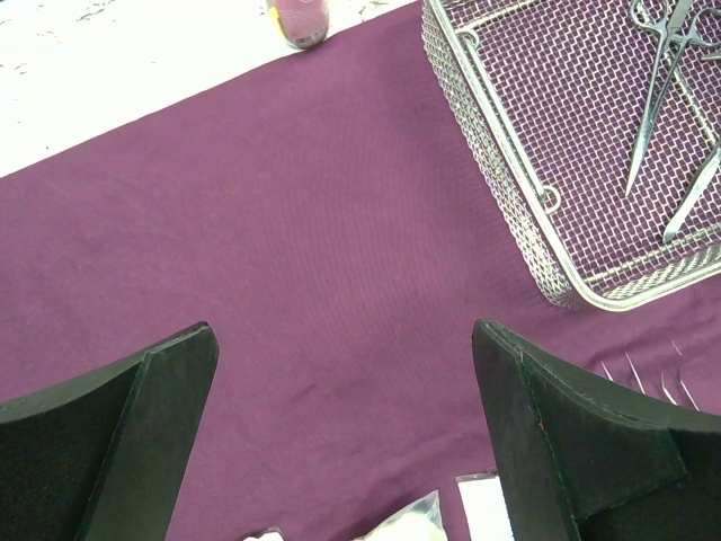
distance camera pixel 162,223
Answer in inches. Just the number. -> 12.6
Give the depth of pixel 71,415 relative to the camera. Answer in inches. Just the number. -> 3.0
How much distance lies between pixel 301,197 and pixel 71,415, point to point, in inches? Just the number. -> 10.1
From this vantage point, how far off is pixel 301,197, in inches? Just the number. -> 12.6
For pixel 584,204 and pixel 687,267, which is farther from the camera? -> pixel 584,204
How far off is pixel 474,503 from pixel 584,204, in inches? Just the number. -> 8.6
depth of pixel 273,124
Answer in inches. Just the number. -> 12.9
